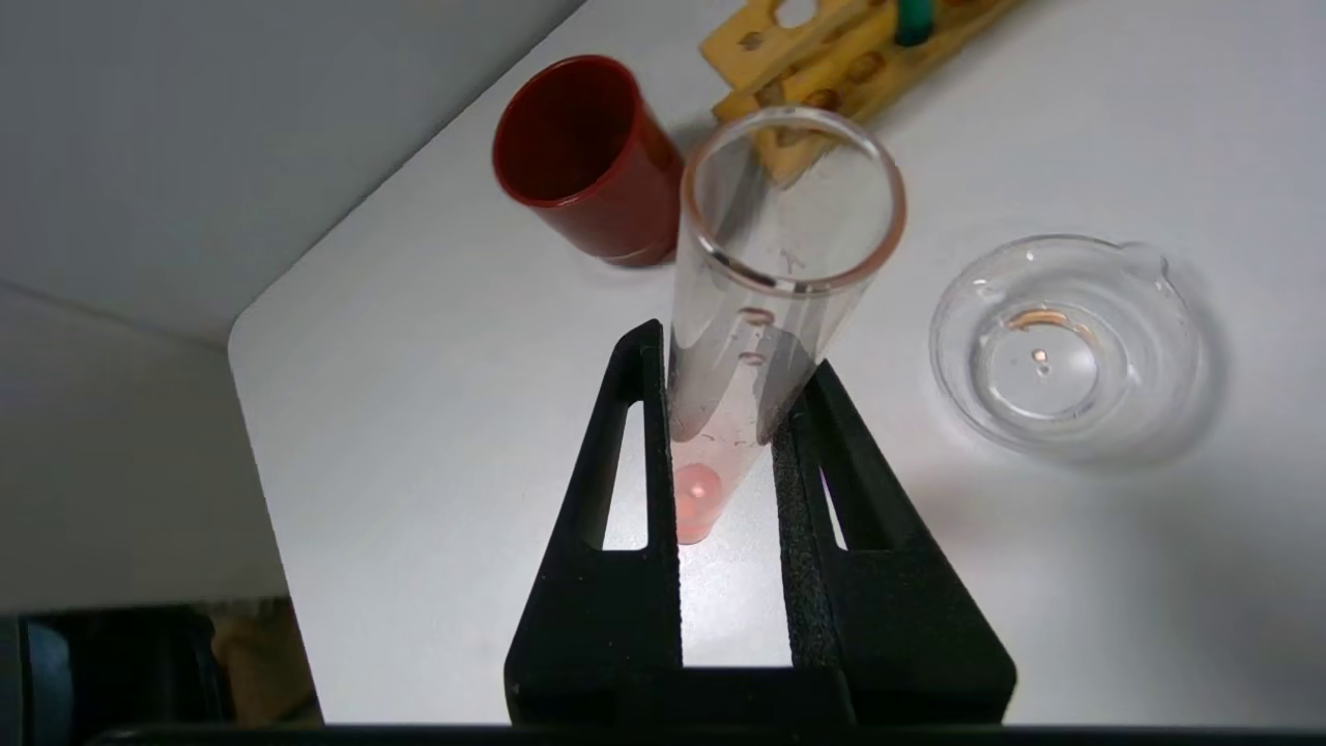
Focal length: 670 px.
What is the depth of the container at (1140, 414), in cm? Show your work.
Actual span ≈ 9.9 cm
Edges: (1075, 235), (1075, 461)
Apparent span = 461 - 235 = 226 px
Depth = focal length · actual span / apparent span = 670 · 9.9 / 226 = 29.3 cm
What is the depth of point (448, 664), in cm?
37.1
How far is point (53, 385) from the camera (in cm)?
50.2
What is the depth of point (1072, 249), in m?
0.293
